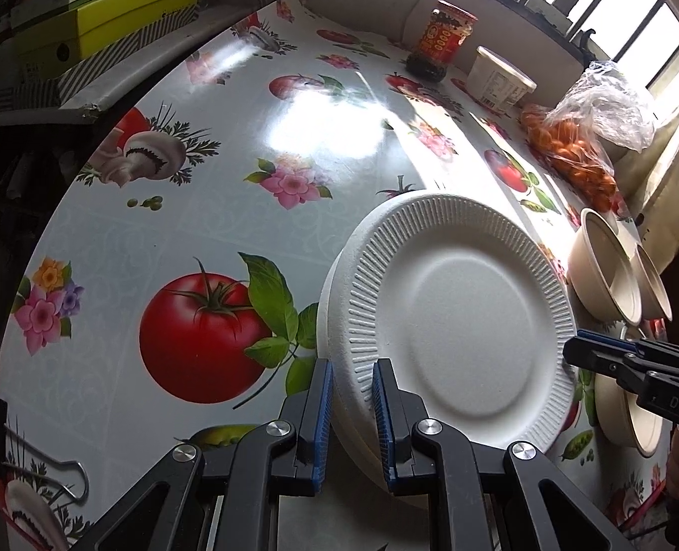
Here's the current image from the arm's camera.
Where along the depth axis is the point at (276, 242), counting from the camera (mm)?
176 millimeters
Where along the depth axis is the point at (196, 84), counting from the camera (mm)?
226 millimeters
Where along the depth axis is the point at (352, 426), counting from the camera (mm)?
118 millimeters
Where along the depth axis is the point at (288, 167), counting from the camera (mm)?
208 millimeters
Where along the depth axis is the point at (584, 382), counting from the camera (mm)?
195 millimeters
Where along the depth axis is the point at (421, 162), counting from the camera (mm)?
258 millimeters
